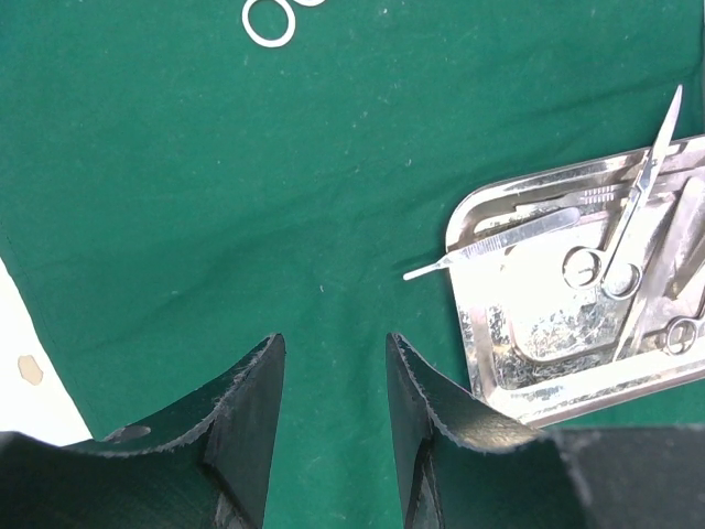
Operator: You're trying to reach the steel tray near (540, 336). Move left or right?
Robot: right
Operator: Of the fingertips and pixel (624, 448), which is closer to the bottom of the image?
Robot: pixel (624, 448)
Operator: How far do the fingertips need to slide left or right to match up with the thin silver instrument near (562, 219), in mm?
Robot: right by 138 millimetres
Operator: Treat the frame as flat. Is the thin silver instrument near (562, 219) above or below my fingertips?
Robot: above
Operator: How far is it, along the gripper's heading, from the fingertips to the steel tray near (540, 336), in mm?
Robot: about 73 millimetres
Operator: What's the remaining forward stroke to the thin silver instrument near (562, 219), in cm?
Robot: about 12.2 centimetres
